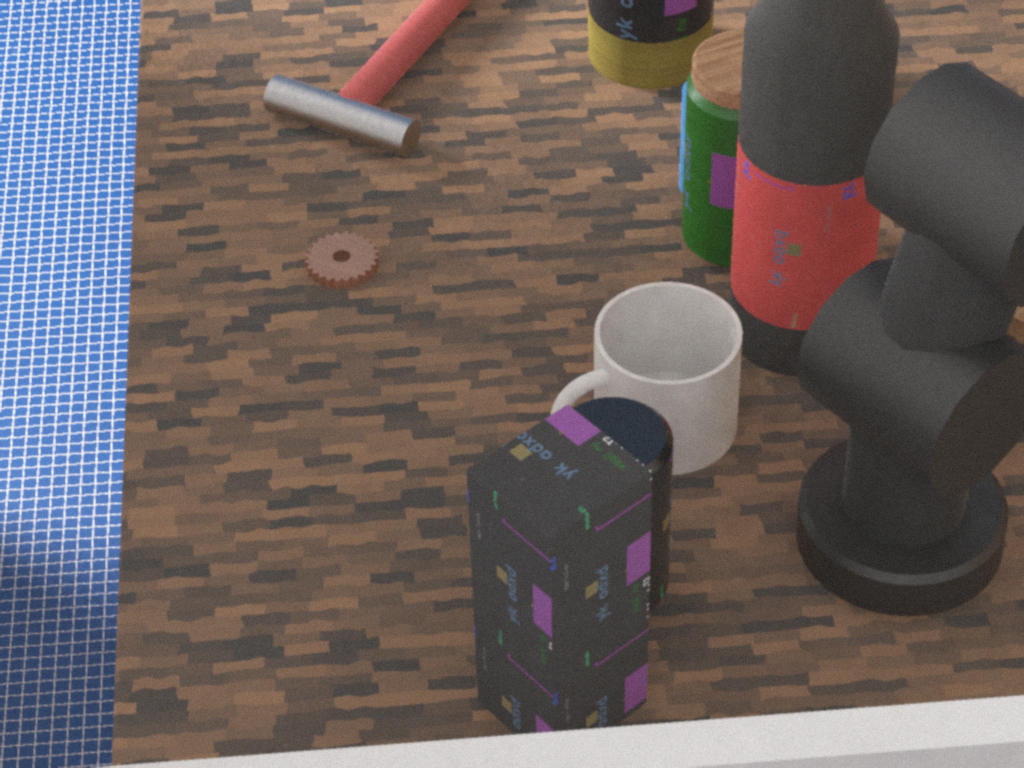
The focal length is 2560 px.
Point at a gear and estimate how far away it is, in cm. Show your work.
Position in the image: (347, 270)
Endpoints: (305, 261), (378, 261)
Span in the image = 378 − 305 = 73 px
True span ≈ 4.7 cm
Distance = focal length × true span ÷ span in the image = 2560 × 4.7 ÷ 73 = 164.8 cm
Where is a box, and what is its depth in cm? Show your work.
Position in the image: (560, 577)
Endpoints: (472, 573), (649, 564)
Span in the image = √((649 − 472)² + (573 − 564)²) = 177 px
True span ≈ 9.2 cm
Distance = focal length × true span ÷ span in the image = 2560 × 9.2 ÷ 177 = 133.1 cm
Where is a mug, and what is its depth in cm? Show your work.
Position in the image: (670, 350)
Endpoints: (594, 335), (737, 405)
Span in the image = √((737 − 594)² + (405 − 335)²) = 159 px
True span ≈ 9.5 cm
Distance = focal length × true span ÷ span in the image = 2560 × 9.5 ÷ 159 = 153.0 cm
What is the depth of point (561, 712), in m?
1.345
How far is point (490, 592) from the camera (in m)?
1.327
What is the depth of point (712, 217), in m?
1.624
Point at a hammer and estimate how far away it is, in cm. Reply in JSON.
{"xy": [368, 87], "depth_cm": 175.8}
